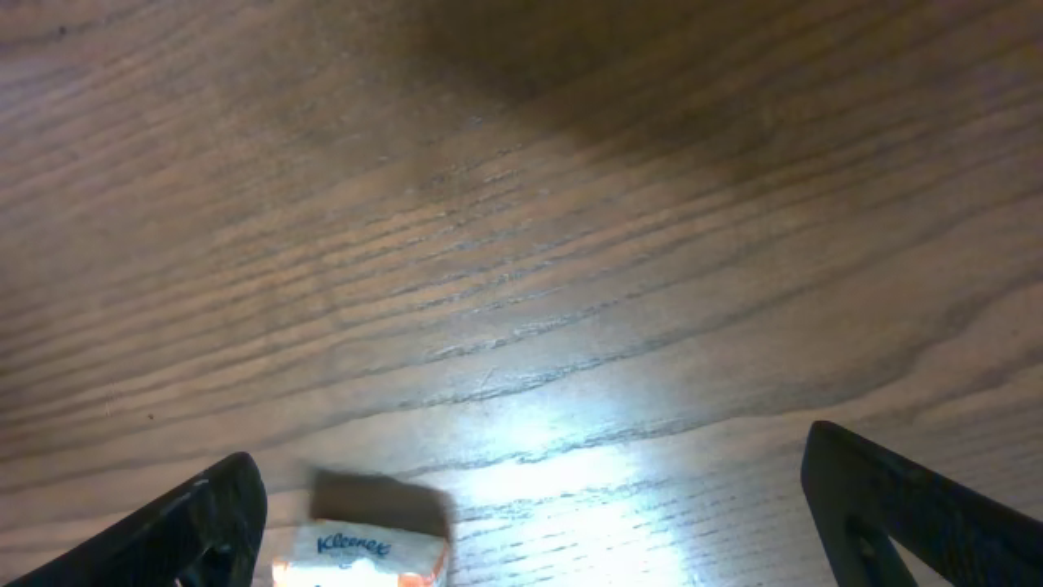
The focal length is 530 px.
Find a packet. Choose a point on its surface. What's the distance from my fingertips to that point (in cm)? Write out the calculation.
Where the fingertips would meet: pixel (515, 485), depth ≈ 9.5 cm
Packet: pixel (360, 555), depth ≈ 18.1 cm
Ahead = object depth - fingertip depth = 18.1 - 9.5 = 8.6 cm
Right of the fingertips ≈ -5.3 cm
Down from the fingertips ≈ 5.6 cm
Straight-line distance = sqrt(ahead^2 + right^2 + down^2) = sqrt(8.6^2 + (-5.3)^2 + 5.6^2) = 11.6 cm
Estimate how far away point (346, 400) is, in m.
0.184
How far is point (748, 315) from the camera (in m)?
0.166
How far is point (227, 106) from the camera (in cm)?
16.8
